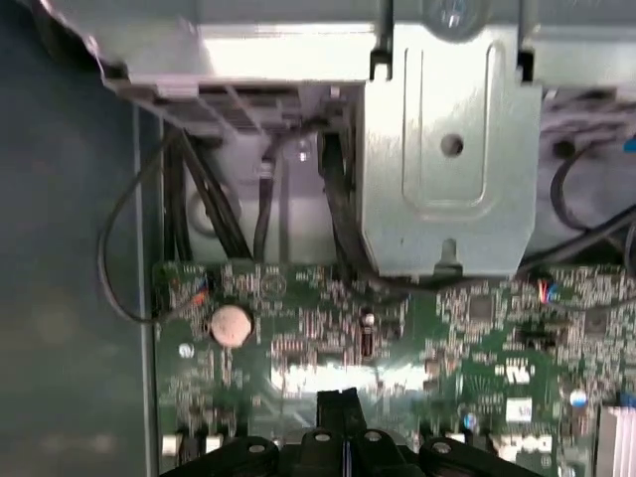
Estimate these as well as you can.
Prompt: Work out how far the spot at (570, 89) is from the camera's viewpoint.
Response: 0.112 m

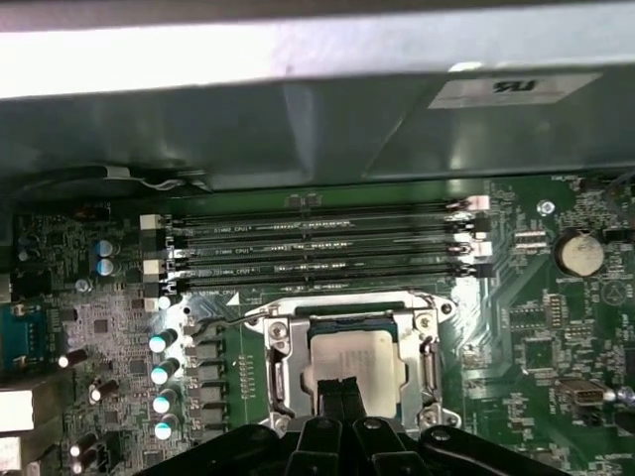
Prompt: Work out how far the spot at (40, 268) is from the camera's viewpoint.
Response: 0.189 m

